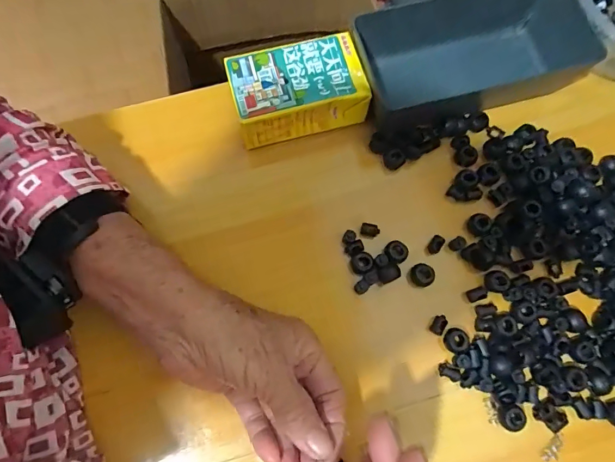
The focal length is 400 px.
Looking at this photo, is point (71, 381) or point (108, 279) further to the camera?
point (71, 381)

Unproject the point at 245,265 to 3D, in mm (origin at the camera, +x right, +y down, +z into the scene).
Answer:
(-49, 27, 317)

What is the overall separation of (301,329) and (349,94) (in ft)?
0.597

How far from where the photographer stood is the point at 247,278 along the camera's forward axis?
31.3 centimetres

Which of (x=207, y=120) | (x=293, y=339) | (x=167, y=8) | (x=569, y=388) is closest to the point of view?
(x=293, y=339)

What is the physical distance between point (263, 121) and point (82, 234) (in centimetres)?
15.2

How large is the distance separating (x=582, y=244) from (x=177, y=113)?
1.125ft

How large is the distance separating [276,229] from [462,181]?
0.511ft

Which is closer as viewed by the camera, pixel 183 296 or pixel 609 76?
pixel 183 296

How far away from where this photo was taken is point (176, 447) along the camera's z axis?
0.285 meters

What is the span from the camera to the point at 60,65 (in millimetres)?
1237

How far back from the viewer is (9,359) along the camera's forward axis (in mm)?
222

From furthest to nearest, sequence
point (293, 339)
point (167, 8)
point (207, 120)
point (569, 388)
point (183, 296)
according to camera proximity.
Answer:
1. point (167, 8)
2. point (207, 120)
3. point (569, 388)
4. point (293, 339)
5. point (183, 296)

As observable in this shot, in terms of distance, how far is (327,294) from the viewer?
0.320 m

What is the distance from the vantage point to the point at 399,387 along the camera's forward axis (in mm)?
298

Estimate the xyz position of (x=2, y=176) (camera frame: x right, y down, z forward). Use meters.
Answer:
(-0.186, -0.033, 0.240)

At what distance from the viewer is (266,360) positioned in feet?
0.760

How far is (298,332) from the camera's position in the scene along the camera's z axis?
0.262 metres

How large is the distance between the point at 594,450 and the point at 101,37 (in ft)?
4.749

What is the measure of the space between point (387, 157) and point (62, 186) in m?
0.243

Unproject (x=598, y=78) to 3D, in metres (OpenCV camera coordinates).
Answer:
(0.263, -0.139, 0.373)

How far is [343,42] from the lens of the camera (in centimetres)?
33.4

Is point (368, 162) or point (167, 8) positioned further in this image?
point (167, 8)
